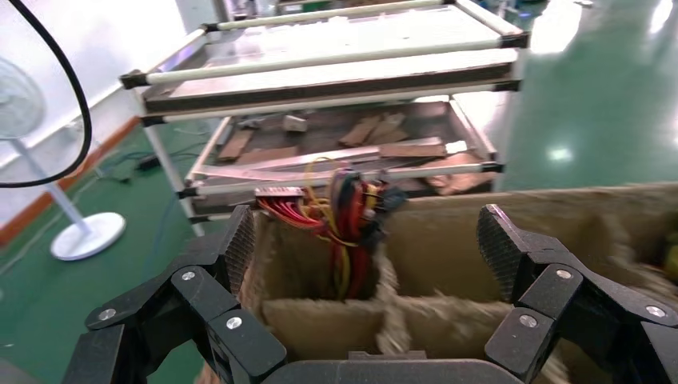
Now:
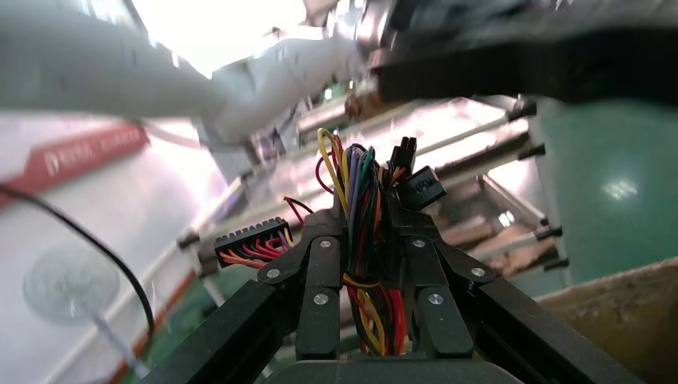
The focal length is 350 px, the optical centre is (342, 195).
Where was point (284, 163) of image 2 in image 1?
[255, 28]
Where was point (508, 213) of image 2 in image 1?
[463, 141]
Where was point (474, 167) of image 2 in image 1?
[448, 85]
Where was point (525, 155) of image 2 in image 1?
[500, 88]
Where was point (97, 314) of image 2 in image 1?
[15, 137]
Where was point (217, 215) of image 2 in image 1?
[169, 61]
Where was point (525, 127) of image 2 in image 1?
[513, 58]
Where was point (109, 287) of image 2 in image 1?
[33, 112]
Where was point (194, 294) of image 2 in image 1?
[133, 144]
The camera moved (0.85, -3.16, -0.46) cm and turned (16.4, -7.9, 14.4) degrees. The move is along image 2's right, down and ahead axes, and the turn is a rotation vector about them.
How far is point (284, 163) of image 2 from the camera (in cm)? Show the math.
Match in image 1: (255, 28)
Lens distortion: small
Corrected for the turn = (255, 28) rotated by (-16.4, 7.9, -14.4) degrees = (287, 159)
Shift in y = 159 - 163 = -4 px, too small to triangulate
Depth ≈ 166.5 cm
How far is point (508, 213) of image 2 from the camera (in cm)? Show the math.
Match in image 1: (463, 141)
Lens distortion: small
Corrected for the turn = (463, 141) rotated by (-16.4, 7.9, -14.4) degrees = (512, 205)
Shift in y = 205 - 213 = -8 px, too small to triangulate
Depth ≈ 132.4 cm
